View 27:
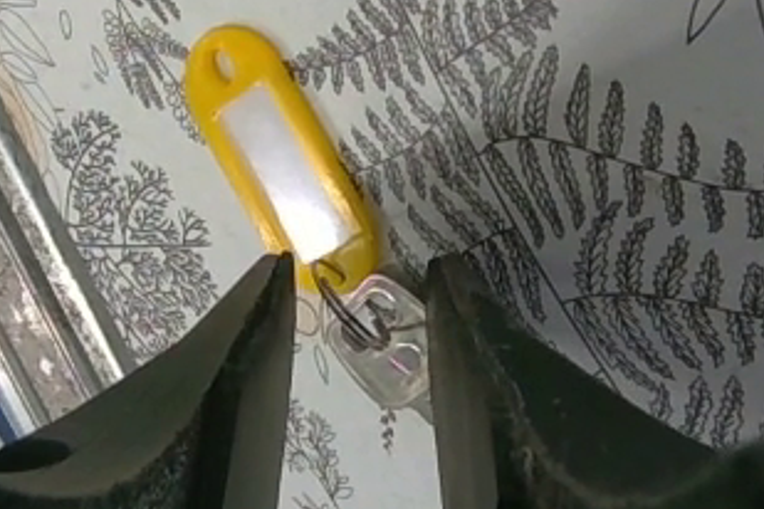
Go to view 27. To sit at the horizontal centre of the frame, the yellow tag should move right.
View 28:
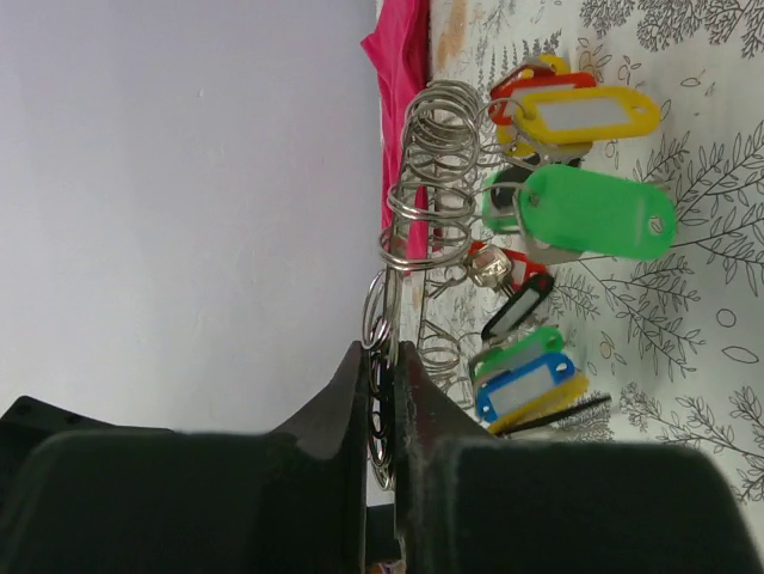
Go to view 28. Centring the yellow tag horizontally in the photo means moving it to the left.
